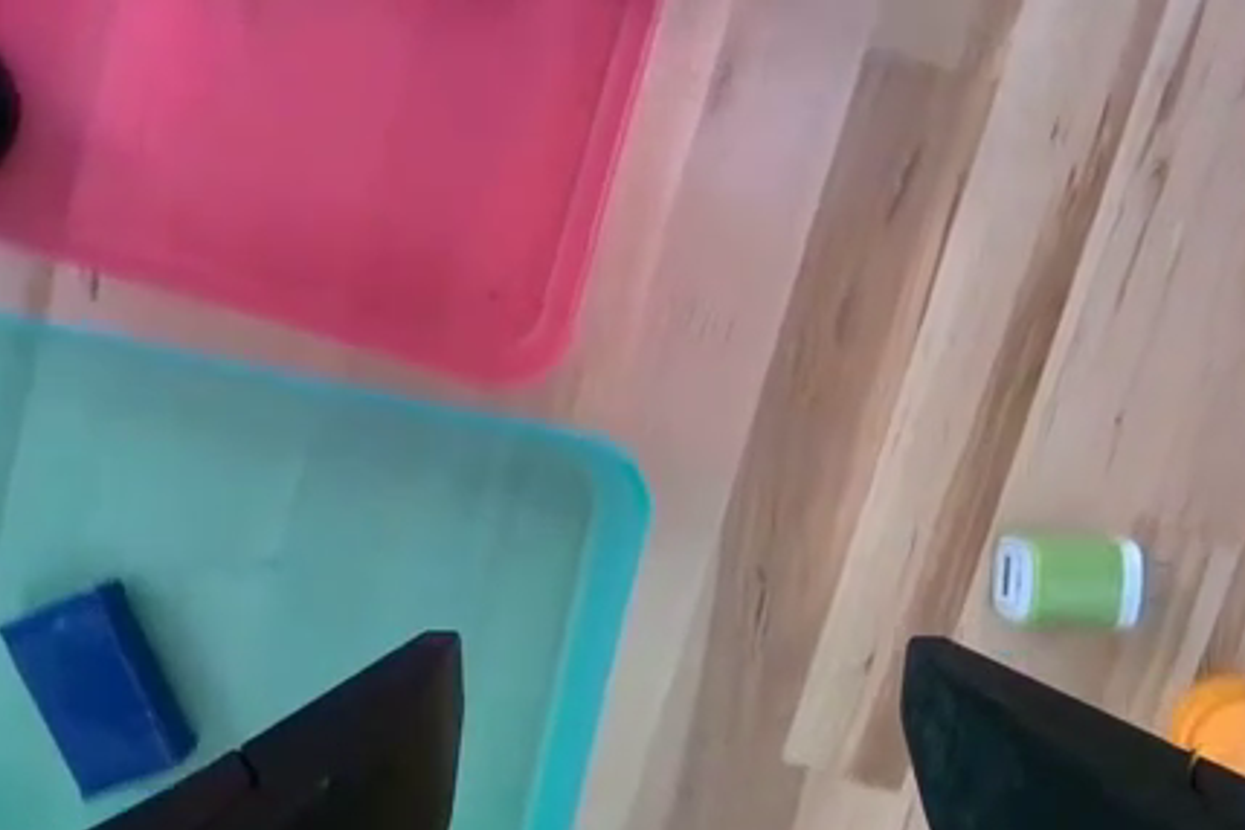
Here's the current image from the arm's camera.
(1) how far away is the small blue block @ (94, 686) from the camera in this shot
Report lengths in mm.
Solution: 289 mm
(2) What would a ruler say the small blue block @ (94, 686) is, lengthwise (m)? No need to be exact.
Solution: 0.06 m
